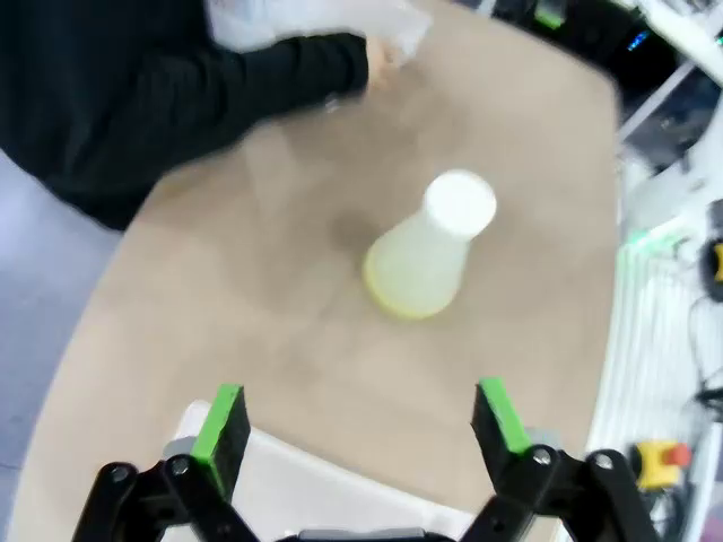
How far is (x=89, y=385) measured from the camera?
0.36m

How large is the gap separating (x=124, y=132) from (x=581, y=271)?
0.56 meters

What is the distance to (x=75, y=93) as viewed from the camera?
0.29 metres

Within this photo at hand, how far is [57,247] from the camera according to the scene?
128.0 cm

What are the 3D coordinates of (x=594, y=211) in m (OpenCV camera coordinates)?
(0.345, -0.099, 0.527)

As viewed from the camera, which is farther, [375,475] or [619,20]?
[619,20]

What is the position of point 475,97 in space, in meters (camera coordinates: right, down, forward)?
(0.177, -0.281, 0.573)

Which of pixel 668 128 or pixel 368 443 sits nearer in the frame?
pixel 368 443

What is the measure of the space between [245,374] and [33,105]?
13.60 inches

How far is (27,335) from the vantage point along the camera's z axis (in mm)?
1156

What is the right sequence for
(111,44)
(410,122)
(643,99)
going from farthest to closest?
1. (643,99)
2. (410,122)
3. (111,44)

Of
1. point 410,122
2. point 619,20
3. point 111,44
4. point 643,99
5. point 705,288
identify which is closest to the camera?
point 111,44

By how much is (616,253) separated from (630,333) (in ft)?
0.69

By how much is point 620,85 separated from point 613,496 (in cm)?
262.9

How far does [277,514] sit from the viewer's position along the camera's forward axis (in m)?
0.35

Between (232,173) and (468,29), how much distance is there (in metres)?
0.52

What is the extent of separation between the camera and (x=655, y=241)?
2.199 ft

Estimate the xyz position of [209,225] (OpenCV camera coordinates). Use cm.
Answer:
(-17.2, -6.1, 44.1)

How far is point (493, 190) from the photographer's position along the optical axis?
0.51 metres

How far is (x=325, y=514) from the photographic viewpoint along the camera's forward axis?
35.3 centimetres

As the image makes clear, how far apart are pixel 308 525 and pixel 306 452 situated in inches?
3.01

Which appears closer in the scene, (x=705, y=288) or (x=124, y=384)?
(x=124, y=384)

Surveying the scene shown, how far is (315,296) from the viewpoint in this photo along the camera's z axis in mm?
429
